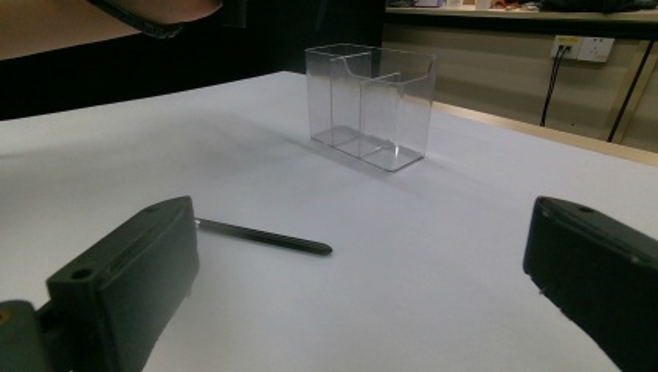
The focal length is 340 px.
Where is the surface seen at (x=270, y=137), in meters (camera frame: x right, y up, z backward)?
(-0.070, 0.061, -0.412)

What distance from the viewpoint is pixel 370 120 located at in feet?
1.049

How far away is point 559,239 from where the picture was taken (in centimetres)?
7.2

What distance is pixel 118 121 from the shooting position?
1.562ft

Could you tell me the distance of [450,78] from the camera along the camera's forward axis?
1.559 metres

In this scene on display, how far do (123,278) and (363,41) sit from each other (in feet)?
5.077

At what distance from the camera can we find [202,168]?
345mm

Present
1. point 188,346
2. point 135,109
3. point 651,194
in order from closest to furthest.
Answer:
point 188,346 → point 651,194 → point 135,109

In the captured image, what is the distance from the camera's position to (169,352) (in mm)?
170

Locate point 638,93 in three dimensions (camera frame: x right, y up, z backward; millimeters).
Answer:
(1060, 318, -1141)

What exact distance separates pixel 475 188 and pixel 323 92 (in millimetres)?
179

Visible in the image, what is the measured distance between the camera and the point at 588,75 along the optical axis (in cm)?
120.8

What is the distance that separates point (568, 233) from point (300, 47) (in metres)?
1.237

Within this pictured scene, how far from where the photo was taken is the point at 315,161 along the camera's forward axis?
0.350 metres

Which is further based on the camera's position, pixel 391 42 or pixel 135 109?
pixel 391 42

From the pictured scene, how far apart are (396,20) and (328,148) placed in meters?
1.499

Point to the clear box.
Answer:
[371,104]

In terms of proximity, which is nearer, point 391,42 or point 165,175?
point 165,175
